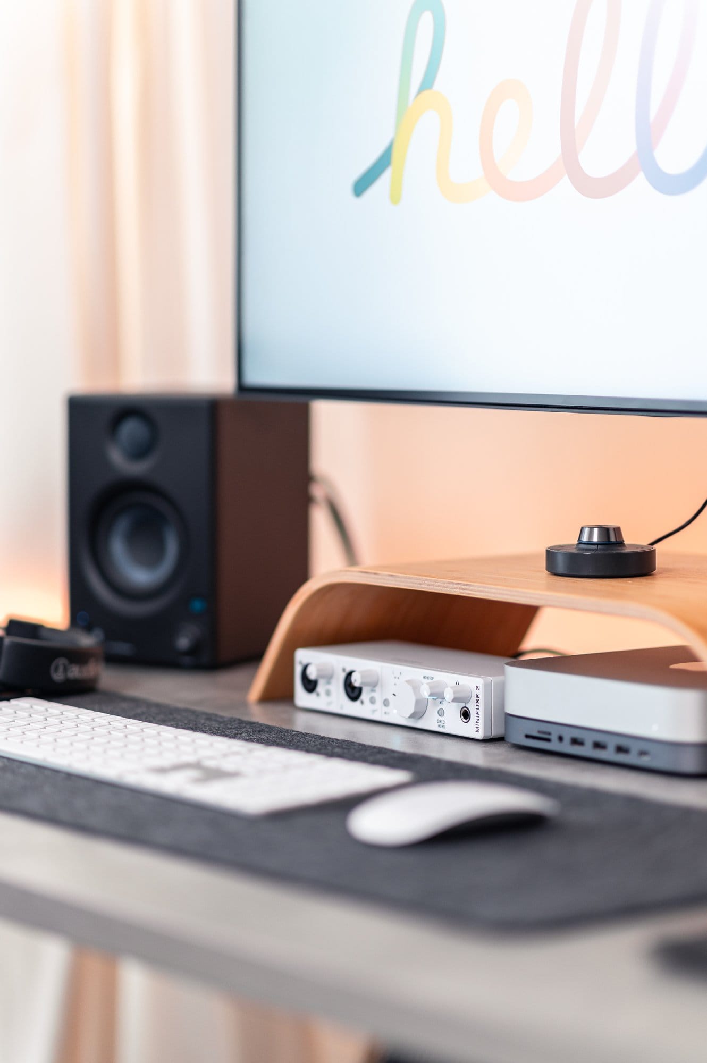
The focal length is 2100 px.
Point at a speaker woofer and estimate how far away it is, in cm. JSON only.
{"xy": [139, 544], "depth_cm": 167.9}
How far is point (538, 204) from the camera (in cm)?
144.1
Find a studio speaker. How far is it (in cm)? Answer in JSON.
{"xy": [186, 523], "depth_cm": 163.8}
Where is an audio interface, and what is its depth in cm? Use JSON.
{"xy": [405, 686], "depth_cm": 140.5}
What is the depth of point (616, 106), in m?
1.401
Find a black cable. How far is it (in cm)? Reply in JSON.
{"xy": [334, 512], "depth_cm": 180.9}
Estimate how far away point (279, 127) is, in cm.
160.0
